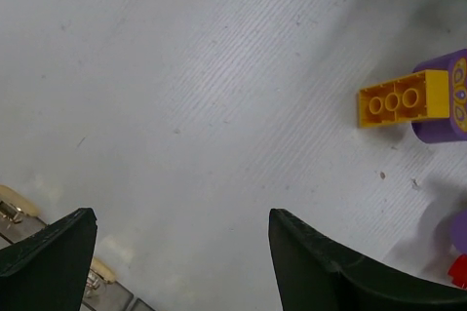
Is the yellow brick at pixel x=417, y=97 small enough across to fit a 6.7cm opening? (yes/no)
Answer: Yes.
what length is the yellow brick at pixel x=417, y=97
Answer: Around 7cm.
